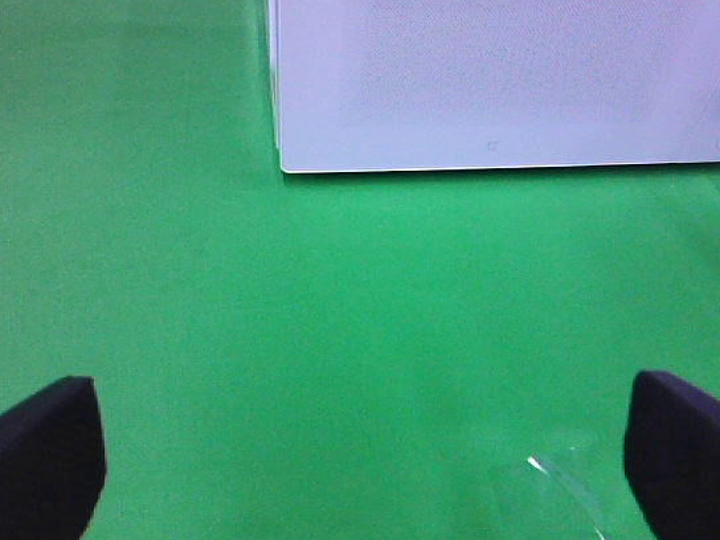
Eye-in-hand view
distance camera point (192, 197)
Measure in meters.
~0.525 meters
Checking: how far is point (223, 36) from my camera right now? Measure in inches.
~26.9 inches
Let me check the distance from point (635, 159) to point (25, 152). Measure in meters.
~0.517 meters
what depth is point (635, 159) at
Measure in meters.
~0.564 meters
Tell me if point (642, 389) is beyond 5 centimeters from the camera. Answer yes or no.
yes
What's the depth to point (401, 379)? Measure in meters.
~0.427 meters
